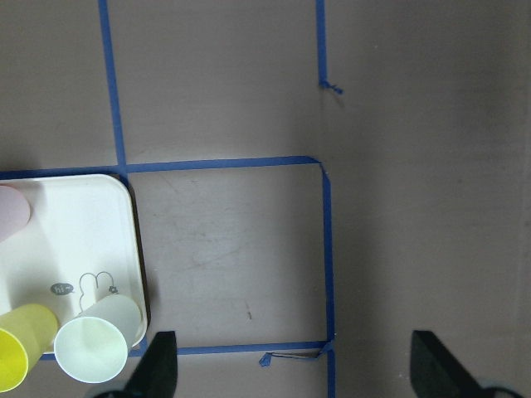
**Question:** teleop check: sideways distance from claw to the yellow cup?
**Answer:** left by 10.0 in

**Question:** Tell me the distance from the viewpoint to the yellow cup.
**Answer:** 15.1 in

